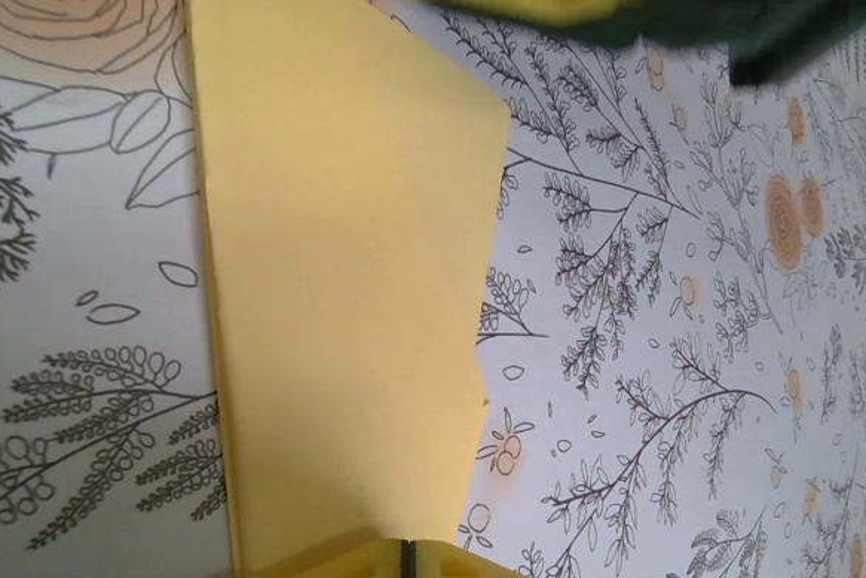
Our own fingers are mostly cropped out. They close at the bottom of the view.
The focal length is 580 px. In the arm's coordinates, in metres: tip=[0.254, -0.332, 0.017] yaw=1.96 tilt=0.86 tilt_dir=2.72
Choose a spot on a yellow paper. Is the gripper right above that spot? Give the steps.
Yellow paper: pixel (352, 149)
Going straight down, the gripper lands at: (385, 562)
Gap right in the picture ≈ -0.010 m
Gap up in the picture ≈ 0.069 m
Picture right, in the arm's axes = (cos(yaw), sin(yaw)) = (cos(1.96), sin(1.96)) = (-0.379, 0.925)
Picture up, in the arm's axes = (-sin(yaw), cos(yaw)) = (-0.925, -0.379)
Move = gap right × picture right + gap up × picture up = -0.010 × (-0.379, 0.925) + 0.069 × (-0.925, -0.379) = (-0.060, -0.035) m
New position = tip + move = (0.254, -0.332) + (-0.060, -0.035) = (0.194, -0.367) m
Length of the move = √((-0.060)² + (-0.035)²) = 0.069 m
Lined up (within 0.02 m)? 0.069 ≥ 0.02, so no
